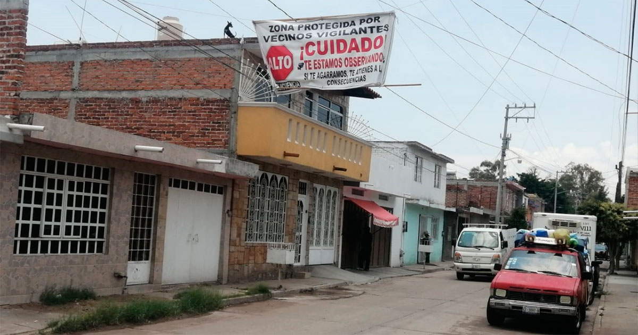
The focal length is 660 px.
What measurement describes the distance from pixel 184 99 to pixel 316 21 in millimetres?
5594

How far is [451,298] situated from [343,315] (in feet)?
19.3

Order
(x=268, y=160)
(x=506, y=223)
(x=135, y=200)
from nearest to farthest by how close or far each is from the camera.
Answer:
(x=135, y=200) → (x=268, y=160) → (x=506, y=223)

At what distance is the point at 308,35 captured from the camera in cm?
1418

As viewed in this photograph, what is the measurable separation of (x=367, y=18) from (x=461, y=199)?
133 ft

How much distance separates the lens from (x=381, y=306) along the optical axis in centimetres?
1595

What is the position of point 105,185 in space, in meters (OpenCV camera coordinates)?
(-4.44, 0.37, 13.81)

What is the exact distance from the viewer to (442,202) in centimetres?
4109

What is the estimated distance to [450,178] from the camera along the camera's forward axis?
199ft

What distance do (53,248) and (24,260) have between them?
0.87 m

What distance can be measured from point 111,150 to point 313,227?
11510 millimetres

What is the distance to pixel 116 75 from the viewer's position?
18719 millimetres

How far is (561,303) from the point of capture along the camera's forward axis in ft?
41.2

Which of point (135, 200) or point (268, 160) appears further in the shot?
point (268, 160)

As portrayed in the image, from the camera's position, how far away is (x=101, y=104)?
18.7 metres

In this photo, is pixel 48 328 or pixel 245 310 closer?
pixel 48 328

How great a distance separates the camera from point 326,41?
14.0 metres

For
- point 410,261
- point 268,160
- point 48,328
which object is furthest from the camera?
point 410,261

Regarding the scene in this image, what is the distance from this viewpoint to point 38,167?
12.1 meters

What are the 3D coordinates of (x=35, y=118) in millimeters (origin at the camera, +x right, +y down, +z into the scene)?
(-4639, -806, 10875)

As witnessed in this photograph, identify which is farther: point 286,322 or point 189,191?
point 189,191

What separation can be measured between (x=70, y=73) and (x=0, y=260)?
9.26 meters

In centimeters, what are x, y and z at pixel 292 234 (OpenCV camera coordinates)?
(-86, 215, 2134)
